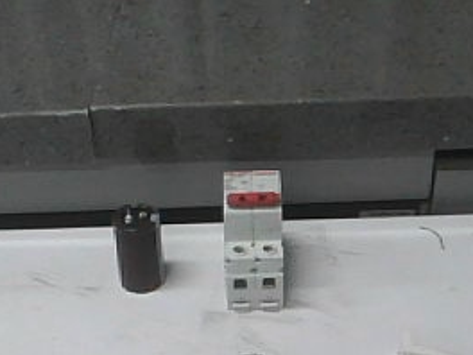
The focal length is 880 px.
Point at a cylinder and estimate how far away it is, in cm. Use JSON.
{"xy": [137, 221], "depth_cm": 54.1}
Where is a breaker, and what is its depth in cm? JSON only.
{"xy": [253, 194], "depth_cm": 52.0}
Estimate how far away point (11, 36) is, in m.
0.67
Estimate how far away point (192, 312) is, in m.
0.55
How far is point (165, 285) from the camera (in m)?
0.57
